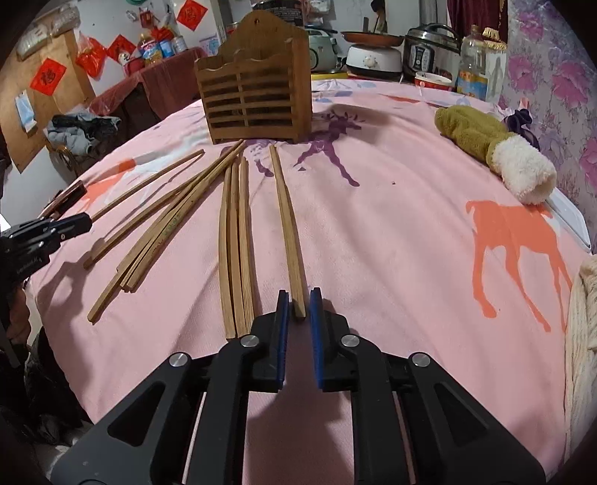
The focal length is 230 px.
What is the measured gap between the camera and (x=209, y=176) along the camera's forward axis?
223 mm

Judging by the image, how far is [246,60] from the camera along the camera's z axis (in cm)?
21.0

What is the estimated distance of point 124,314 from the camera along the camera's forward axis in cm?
12.3

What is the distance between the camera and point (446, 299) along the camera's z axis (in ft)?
0.374

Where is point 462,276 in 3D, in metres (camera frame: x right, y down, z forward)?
(0.107, 0.025, 0.121)

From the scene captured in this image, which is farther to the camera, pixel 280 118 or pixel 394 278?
pixel 280 118

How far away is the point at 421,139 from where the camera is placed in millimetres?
249

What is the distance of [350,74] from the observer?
70.4 cm

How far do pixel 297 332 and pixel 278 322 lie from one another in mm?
31

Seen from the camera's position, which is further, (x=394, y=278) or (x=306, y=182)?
(x=306, y=182)

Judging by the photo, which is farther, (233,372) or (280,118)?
(280,118)

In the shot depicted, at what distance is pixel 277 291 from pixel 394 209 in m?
0.109

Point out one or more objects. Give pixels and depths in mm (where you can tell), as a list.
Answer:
- plain chopstick (285, 223): 167 mm
- slatted wooden utensil holder (258, 97): 246 mm
- white cuff (524, 169)

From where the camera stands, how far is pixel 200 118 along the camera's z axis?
17.01 inches

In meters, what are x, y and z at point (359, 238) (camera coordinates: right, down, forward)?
(0.041, 0.000, 0.152)

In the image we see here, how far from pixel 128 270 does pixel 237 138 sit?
23.1 centimetres

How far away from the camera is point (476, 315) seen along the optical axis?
0.102 m

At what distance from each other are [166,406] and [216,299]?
0.092m
